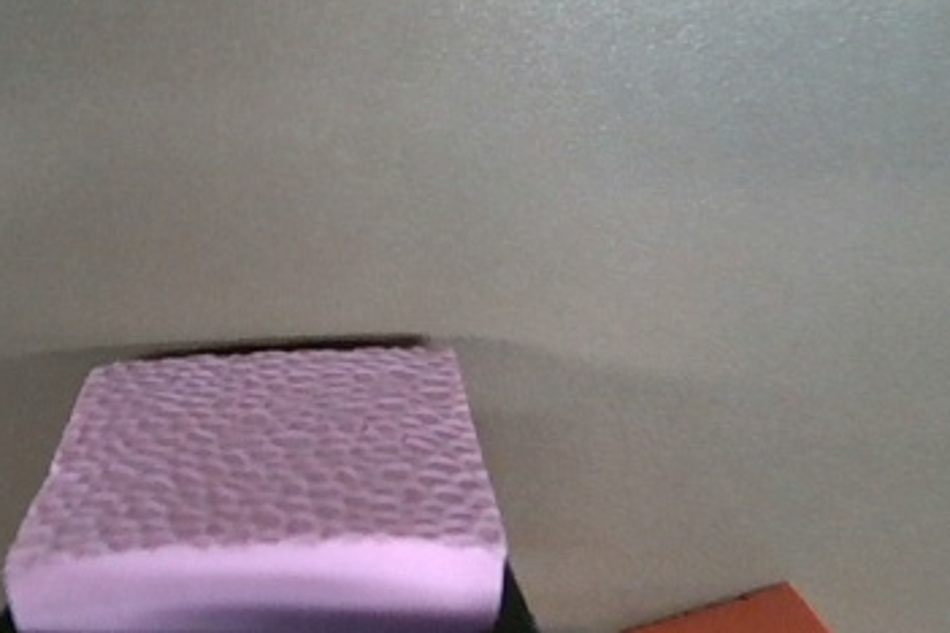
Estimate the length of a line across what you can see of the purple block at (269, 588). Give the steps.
Real size: about 5.6 cm
Endpoints: (6, 588), (499, 588)
Size in the image = 499 - 6 = 493 px
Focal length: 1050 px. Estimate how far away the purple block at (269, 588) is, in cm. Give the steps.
Distance = focal length * real size / size in the image = 1050 * 5.6 / 493 = 11.9 cm
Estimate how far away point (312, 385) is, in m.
0.162
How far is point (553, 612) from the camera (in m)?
0.197
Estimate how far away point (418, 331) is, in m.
0.183
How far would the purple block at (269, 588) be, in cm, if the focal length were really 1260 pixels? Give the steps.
Distance = focal length * real size / size in the image = 1260 * 5.6 / 493 = 14.3 cm
